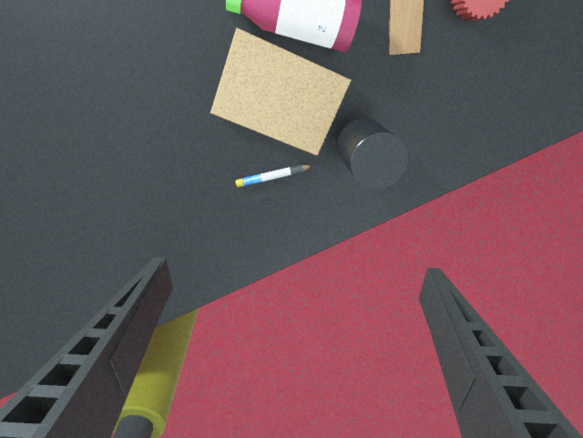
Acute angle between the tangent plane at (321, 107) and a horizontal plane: 0°
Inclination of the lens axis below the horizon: 64°
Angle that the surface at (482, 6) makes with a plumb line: 90°
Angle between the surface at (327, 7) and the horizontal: 16°
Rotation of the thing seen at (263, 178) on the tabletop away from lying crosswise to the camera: 13°
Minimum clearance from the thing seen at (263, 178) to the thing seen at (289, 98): 1.6 centimeters
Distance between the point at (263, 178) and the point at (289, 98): 9.6 centimeters
